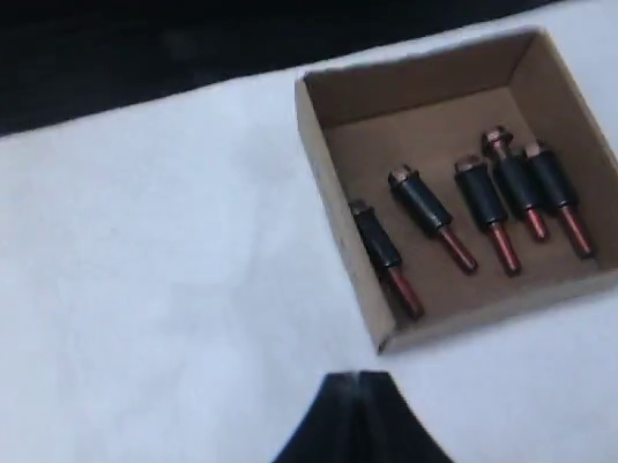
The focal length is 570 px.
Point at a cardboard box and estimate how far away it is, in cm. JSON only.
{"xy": [433, 126], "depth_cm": 35.7}
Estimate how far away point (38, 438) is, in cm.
27.7
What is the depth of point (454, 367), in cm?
30.3
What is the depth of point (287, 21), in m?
0.382
